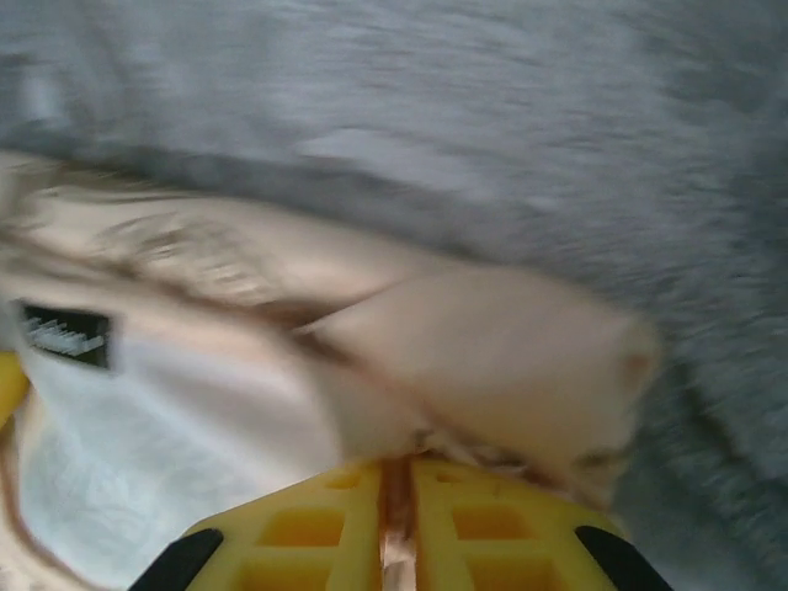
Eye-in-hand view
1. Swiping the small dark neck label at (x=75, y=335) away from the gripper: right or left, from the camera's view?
left
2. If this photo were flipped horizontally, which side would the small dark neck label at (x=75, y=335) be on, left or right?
right
